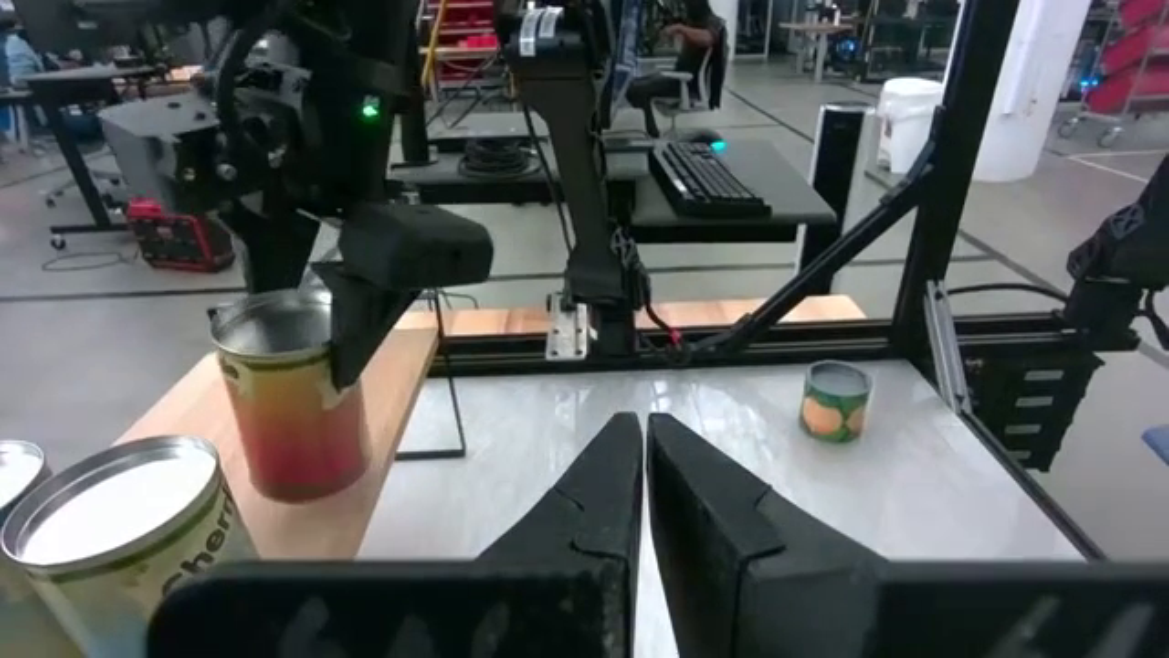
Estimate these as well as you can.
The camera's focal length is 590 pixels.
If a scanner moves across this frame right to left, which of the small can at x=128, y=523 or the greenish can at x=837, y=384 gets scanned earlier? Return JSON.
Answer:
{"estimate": "the greenish can"}
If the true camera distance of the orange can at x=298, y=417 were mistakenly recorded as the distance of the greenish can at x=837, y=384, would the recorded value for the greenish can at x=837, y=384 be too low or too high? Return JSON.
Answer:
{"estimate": "too low"}
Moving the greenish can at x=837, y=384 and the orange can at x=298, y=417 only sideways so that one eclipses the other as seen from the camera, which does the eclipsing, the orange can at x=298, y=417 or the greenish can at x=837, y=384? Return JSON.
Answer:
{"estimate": "the orange can"}
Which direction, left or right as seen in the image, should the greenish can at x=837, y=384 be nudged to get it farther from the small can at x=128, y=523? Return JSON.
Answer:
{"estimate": "right"}
